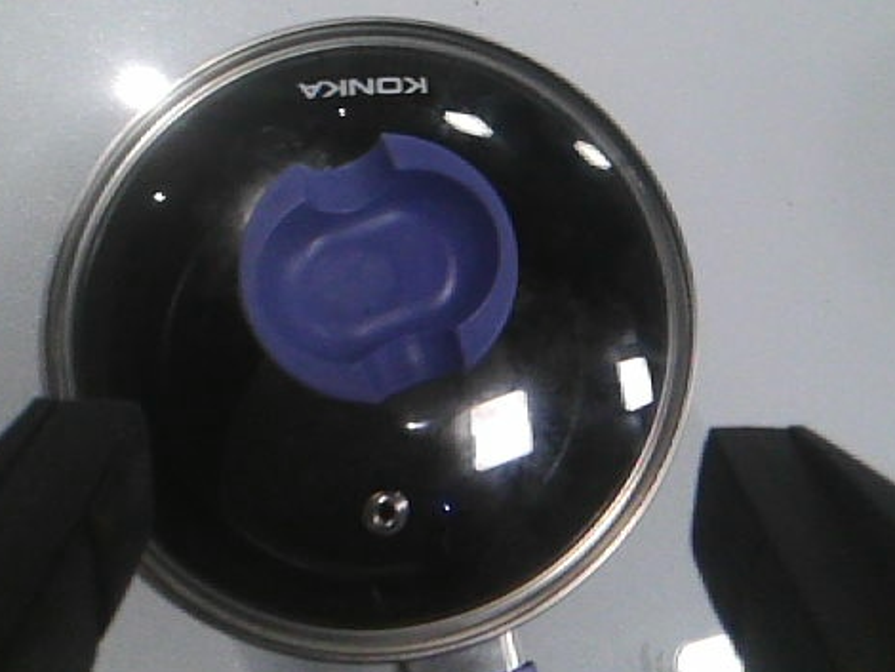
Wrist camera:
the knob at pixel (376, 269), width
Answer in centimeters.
About 5.8 centimeters, judging by the image.

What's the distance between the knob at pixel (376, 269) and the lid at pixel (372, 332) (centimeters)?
Around 1.4 centimeters.

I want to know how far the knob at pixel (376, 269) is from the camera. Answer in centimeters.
Maybe 19.9 centimeters.

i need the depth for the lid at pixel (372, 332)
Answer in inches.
It's about 7.7 inches away.

